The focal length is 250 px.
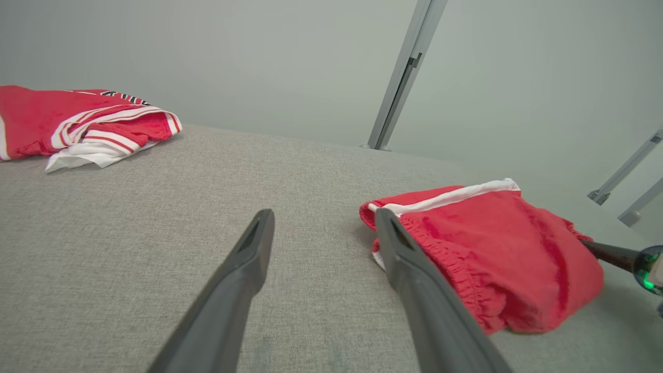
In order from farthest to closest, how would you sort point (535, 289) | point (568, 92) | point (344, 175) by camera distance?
point (568, 92) → point (344, 175) → point (535, 289)

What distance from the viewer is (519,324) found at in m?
0.21

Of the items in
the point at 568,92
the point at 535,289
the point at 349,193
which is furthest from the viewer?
the point at 568,92

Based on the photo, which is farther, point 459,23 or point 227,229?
point 459,23

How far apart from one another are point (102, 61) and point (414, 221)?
737 mm

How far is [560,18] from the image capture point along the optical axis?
599mm

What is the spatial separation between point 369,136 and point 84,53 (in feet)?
2.32

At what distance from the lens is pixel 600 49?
65.6 centimetres

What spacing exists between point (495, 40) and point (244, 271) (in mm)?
818

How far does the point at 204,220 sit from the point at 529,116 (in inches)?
37.26

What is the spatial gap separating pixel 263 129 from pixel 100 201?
50.7cm

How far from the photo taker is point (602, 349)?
218 mm

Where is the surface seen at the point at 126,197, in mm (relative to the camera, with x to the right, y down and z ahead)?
(-192, -1, 233)

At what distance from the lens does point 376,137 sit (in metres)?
0.76

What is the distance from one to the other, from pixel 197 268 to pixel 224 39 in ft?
1.82

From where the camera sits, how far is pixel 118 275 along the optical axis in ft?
0.58

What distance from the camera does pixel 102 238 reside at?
0.19 meters

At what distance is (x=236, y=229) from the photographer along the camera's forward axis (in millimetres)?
229

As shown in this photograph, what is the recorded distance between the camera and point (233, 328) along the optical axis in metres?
0.06

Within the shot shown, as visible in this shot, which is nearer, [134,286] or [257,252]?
[257,252]

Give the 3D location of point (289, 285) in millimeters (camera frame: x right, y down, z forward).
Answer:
(-33, 68, 198)

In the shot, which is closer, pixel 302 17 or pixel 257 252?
pixel 257 252

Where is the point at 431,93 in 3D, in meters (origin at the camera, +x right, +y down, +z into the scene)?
(0.274, -0.289, 0.697)
